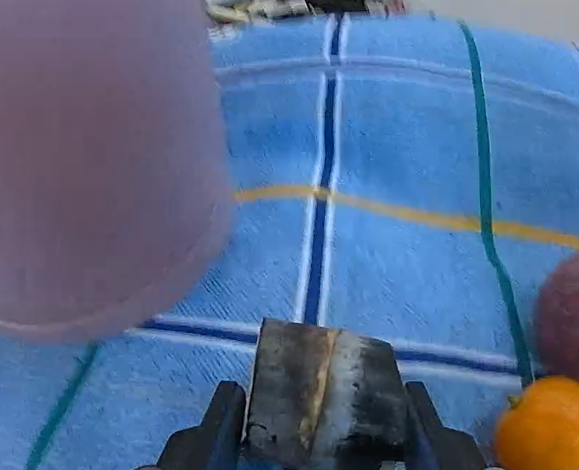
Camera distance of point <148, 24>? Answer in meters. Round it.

Point <148, 24> sits about 0.11 meters away.

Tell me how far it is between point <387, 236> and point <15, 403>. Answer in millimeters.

approx 161 millimeters

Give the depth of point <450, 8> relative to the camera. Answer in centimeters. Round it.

It's about 134 centimeters away.

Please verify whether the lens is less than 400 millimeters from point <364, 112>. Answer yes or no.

Yes.

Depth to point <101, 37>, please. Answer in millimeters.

102 millimeters, roughly.

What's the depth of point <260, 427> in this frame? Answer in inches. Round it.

The camera is 4 inches from point <260, 427>.

